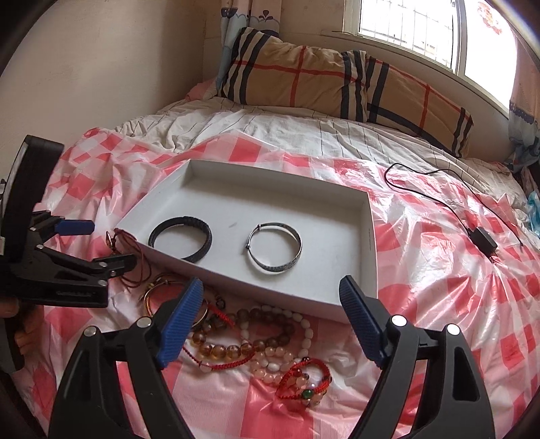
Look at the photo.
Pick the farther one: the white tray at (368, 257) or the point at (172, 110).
the point at (172, 110)
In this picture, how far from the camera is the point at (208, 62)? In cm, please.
87.8 centimeters
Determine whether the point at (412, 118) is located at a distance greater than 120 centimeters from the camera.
nope
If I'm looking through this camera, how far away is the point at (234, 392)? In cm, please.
11.7 centimeters
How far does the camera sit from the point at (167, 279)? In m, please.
0.191 meters
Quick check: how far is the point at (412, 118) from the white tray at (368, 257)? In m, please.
0.795 meters
